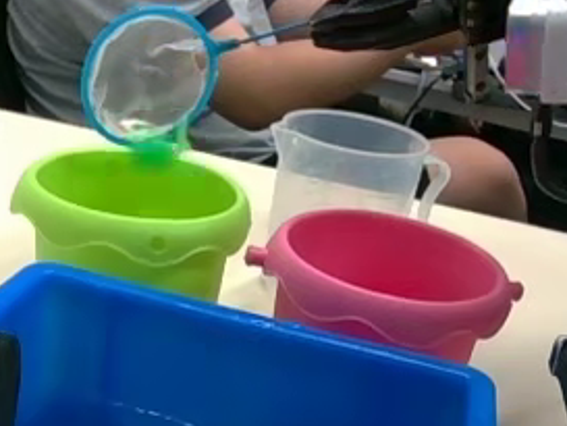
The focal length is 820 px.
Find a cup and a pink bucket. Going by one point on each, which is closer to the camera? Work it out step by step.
Cup: pixel (339, 158), depth ≈ 48.2 cm
Pink bucket: pixel (385, 300), depth ≈ 34.4 cm
Compare the depths: 34.4 < 48.2
Closer to the camera: pink bucket
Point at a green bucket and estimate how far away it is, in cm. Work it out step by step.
Pixel: (169, 237)
Edge pixels: (18, 186), (244, 241)
Apparent size = √((244 − 18)² + (241 − 186)²) = 233 px
Physical size ≈ 11.0 cm
Depth = focal length × physical size / apparent size = 820 × 11.0 / 233 = 38.7 cm
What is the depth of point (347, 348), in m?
0.316
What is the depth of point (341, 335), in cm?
35.4
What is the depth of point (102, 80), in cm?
42.6
